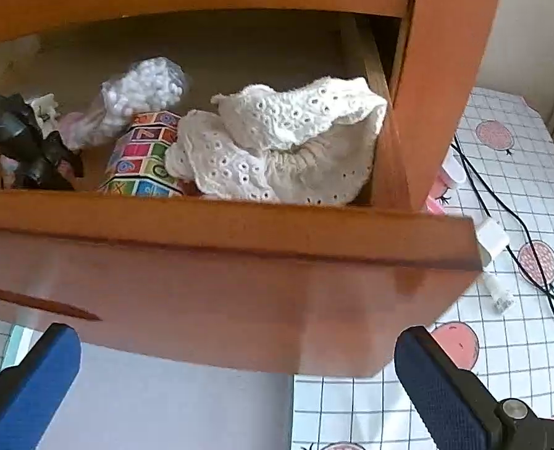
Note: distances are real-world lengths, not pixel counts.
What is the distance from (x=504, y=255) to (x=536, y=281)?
2.50 inches

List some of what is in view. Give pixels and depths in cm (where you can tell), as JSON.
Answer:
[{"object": "black toy", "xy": [27, 142]}, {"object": "colourful cube", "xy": [144, 157], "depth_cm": 17.7}, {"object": "cream lace cloth", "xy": [283, 142]}]

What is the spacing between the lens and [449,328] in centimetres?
38.0

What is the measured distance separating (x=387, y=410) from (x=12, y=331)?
400 mm

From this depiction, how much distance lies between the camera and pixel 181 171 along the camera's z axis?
0.561ft

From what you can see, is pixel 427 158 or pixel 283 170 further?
pixel 427 158

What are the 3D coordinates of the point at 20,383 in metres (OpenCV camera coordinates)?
(-0.059, 0.039, 0.069)

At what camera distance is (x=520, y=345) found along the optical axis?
37.2 cm

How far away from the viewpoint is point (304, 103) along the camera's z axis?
152 millimetres

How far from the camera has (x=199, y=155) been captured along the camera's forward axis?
6.50 inches

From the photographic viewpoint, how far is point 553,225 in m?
0.468

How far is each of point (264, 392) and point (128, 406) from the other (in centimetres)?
12.9

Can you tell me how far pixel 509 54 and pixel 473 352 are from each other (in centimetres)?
51.5

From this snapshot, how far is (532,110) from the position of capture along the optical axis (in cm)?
61.1

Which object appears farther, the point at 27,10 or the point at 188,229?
the point at 27,10

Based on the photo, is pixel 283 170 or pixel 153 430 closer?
pixel 283 170

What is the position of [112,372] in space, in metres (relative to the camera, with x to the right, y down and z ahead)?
(-0.156, 0.147, 0.326)

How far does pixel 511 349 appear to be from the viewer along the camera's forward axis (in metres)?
0.369
